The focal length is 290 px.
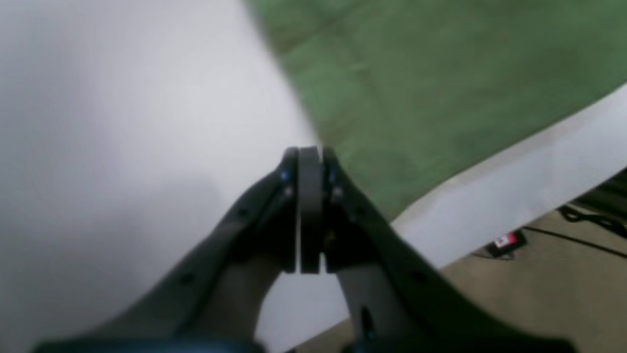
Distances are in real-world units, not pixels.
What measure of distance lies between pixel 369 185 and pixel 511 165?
0.282 feet

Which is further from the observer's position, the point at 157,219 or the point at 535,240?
the point at 535,240

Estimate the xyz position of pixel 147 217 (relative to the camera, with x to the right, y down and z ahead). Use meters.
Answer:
(-0.108, 0.027, 0.189)

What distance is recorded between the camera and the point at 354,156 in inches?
7.15

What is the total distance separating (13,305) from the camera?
204mm

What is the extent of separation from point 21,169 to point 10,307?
0.352 ft

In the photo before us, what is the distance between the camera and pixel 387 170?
18.2 cm

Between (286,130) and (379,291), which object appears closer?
(379,291)

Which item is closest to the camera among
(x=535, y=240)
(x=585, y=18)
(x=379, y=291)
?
(x=379, y=291)

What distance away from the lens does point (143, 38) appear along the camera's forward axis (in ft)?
0.563

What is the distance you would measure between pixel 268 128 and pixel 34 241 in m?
0.181

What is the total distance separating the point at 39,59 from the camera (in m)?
0.177

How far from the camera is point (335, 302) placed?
0.194m

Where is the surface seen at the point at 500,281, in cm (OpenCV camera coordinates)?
(58.4, 32.9, 92.5)

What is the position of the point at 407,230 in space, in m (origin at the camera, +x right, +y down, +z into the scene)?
(0.061, 0.035, 0.192)

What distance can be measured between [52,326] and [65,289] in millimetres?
34

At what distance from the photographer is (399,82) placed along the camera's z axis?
172 mm

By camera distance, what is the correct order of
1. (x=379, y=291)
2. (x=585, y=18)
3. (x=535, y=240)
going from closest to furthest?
(x=379, y=291), (x=585, y=18), (x=535, y=240)

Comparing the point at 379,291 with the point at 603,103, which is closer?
the point at 379,291

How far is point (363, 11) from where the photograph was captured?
168 millimetres

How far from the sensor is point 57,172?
18.6cm

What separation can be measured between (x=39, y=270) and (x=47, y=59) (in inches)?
5.63

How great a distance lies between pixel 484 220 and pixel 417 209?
0.135 ft
